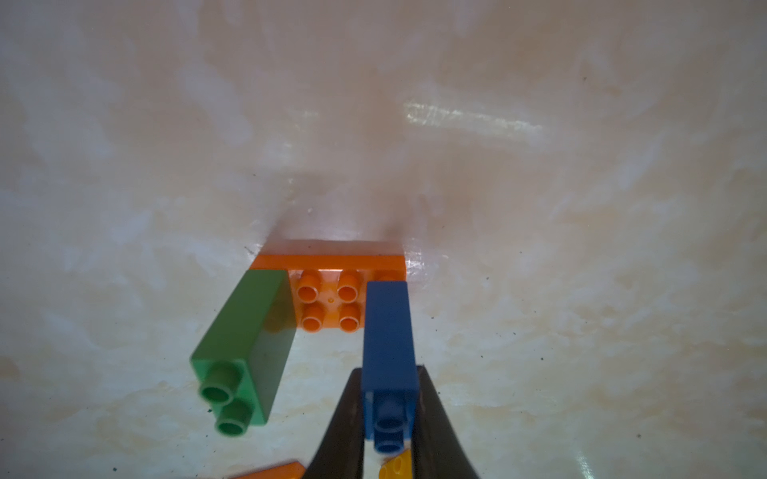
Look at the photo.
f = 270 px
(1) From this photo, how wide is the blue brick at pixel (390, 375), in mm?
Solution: About 15 millimeters, judging by the image.
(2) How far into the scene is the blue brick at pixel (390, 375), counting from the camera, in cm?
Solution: 7.3 centimeters, roughly.
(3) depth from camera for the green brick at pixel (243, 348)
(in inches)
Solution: 3.0 inches.
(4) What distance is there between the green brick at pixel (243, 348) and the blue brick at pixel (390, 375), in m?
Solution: About 0.042 meters.
